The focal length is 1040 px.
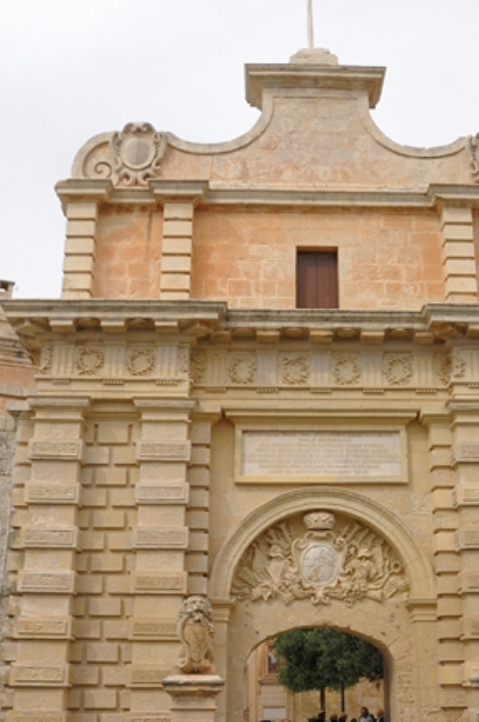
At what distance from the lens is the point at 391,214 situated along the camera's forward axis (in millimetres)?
16325

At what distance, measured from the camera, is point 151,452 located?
48.2 ft

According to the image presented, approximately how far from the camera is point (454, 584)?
1442 centimetres

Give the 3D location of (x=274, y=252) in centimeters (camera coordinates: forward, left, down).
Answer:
(1616, -55, -170)

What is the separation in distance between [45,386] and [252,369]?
3.00 meters

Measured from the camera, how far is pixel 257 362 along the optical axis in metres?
15.4

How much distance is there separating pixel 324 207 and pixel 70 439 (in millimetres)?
5323

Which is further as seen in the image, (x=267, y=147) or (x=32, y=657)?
(x=267, y=147)

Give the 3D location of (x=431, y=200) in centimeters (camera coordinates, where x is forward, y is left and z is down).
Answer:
(1614, -301, -252)

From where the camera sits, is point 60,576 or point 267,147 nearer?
point 60,576

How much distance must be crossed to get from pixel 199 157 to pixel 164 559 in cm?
643

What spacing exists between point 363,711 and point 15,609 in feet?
45.8

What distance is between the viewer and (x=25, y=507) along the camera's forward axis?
14.8 metres

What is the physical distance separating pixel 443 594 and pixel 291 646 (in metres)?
16.8

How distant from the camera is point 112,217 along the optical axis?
16.3 metres

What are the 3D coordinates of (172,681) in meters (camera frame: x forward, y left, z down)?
(11.33, 0.72, 3.48)

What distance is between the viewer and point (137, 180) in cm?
1636

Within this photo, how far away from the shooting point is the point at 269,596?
14840 millimetres

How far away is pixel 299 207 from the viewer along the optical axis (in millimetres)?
16260

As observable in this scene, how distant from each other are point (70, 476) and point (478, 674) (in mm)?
6264
